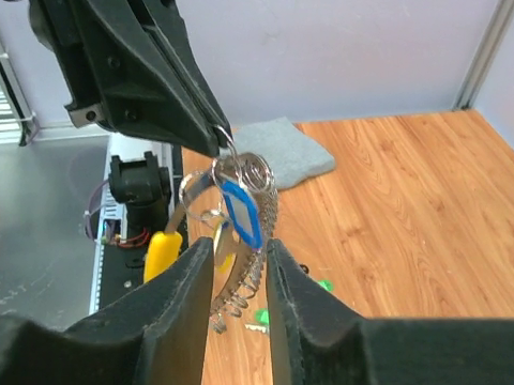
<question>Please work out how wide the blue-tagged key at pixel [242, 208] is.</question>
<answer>My estimate is 0.014 m.</answer>
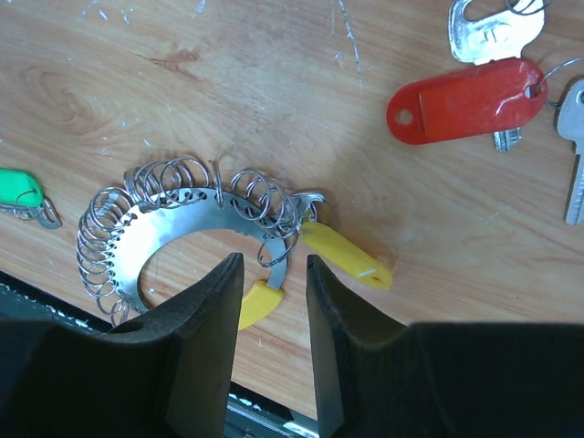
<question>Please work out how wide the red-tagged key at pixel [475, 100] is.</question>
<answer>My estimate is 0.022 m.</answer>
